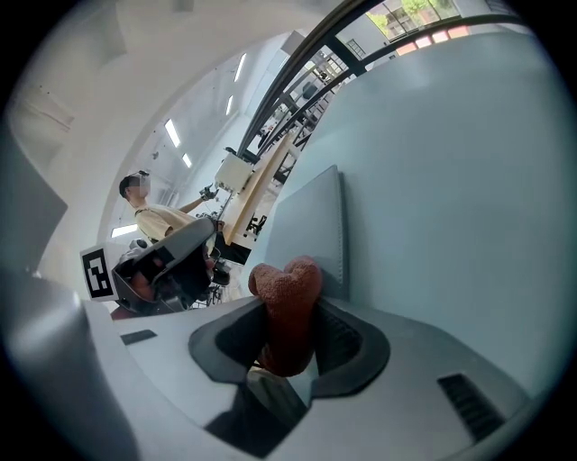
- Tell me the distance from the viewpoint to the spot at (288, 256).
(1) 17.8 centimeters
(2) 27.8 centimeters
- 1
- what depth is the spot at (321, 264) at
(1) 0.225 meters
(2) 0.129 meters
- 2
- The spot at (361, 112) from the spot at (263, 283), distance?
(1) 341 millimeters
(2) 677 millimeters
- 1
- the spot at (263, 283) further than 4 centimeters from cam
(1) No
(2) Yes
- 2
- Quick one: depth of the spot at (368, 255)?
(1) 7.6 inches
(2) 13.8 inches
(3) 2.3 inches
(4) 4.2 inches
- 4
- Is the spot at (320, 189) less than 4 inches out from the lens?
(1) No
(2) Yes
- 1
